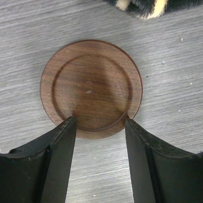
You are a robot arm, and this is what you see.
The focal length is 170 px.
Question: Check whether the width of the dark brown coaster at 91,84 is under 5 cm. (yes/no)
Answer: No

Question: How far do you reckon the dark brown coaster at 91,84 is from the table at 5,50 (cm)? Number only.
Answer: 7.8

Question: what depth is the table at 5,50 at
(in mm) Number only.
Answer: 139

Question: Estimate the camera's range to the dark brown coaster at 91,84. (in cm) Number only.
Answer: 14.4

